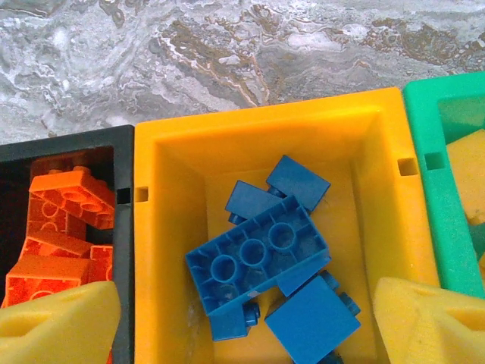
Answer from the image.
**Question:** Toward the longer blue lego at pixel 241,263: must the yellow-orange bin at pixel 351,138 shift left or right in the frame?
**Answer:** Left

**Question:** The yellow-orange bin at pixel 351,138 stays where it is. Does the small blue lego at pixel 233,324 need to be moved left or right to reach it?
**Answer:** Right

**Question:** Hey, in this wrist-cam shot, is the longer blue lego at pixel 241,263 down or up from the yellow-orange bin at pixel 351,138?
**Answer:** Down

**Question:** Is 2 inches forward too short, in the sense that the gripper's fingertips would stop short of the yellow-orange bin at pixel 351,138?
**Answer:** Yep

